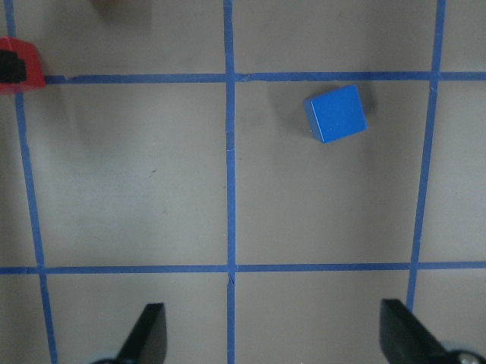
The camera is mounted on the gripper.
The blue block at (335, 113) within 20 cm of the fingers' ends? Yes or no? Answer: no
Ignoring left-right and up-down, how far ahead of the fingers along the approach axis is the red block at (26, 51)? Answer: 237 mm
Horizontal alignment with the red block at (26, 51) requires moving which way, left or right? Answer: left
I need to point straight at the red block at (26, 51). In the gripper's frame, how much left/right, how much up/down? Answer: left: 248 mm; up: 173 mm
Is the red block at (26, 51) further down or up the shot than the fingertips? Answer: up
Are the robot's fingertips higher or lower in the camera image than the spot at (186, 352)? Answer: higher
